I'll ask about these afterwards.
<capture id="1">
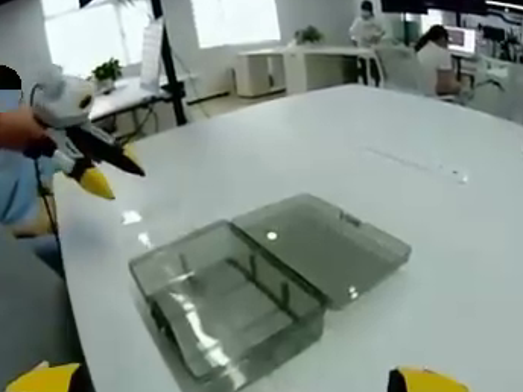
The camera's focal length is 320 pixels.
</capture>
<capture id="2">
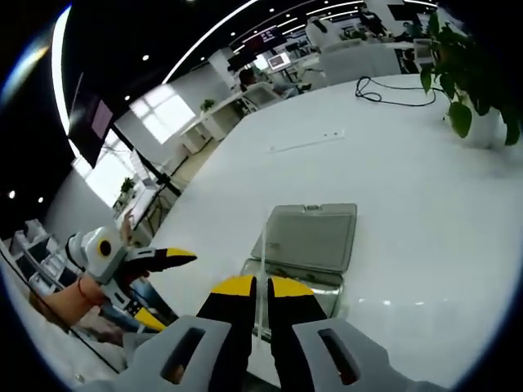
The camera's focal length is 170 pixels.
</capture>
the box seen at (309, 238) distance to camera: 26.7 centimeters
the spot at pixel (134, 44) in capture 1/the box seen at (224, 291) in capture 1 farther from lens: The spot at pixel (134, 44) in capture 1
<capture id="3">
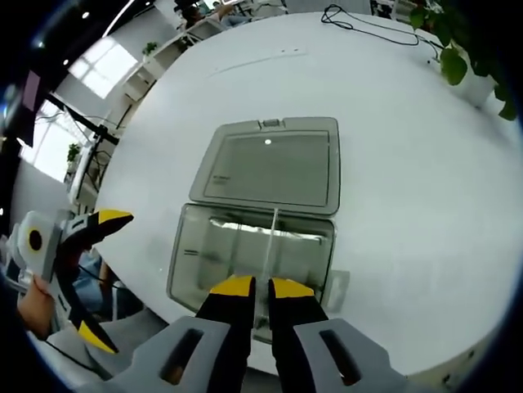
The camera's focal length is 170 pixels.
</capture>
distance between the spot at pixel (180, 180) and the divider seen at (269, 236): 18.3 centimeters
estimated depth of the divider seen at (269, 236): 18.3 centimeters
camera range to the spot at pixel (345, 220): 16.5 centimeters
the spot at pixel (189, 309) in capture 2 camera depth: 31.5 centimeters
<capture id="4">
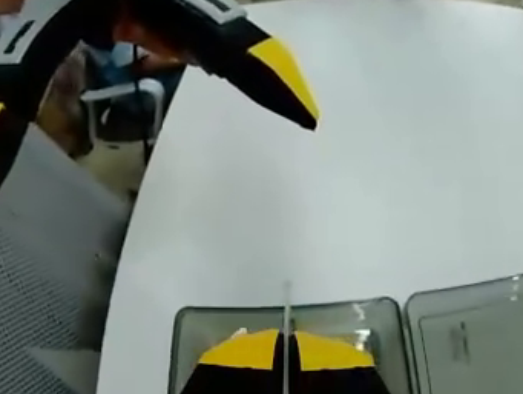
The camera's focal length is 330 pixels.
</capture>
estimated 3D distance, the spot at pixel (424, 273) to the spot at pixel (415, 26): 43.1 centimeters
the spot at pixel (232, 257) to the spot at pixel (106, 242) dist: 11.6 centimeters
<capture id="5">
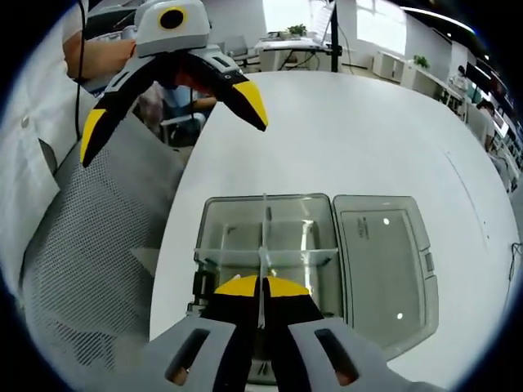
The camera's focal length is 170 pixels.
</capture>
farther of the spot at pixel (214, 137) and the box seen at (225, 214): The spot at pixel (214, 137)
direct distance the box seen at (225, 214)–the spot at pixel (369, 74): 483.7 centimeters
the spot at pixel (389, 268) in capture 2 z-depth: 18.2 centimeters
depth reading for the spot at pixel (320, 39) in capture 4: 43.4 centimeters
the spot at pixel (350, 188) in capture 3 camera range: 17.3 centimeters
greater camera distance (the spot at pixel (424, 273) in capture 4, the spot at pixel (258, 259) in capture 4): The spot at pixel (258, 259) in capture 4
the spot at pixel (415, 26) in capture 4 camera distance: 43.5 centimeters
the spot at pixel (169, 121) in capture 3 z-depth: 36.1 centimeters
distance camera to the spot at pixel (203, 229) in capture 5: 14.6 centimeters
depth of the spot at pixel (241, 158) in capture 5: 25.5 centimeters
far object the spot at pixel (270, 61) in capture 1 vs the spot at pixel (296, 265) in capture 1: The spot at pixel (270, 61) in capture 1
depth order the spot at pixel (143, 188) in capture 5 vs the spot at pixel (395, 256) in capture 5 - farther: The spot at pixel (143, 188) in capture 5
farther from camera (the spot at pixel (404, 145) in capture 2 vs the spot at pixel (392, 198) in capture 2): The spot at pixel (404, 145) in capture 2
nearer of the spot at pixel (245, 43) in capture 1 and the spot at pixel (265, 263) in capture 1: The spot at pixel (265, 263) in capture 1
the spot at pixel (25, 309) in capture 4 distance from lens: 18.2 centimeters
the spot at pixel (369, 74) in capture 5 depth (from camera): 276.7 centimeters
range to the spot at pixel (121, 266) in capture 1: 36.2 centimeters
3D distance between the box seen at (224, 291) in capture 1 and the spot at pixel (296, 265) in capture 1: 7.9 centimeters
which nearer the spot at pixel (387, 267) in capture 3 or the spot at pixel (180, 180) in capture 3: The spot at pixel (387, 267) in capture 3
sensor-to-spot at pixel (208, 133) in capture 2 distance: 462.3 centimeters
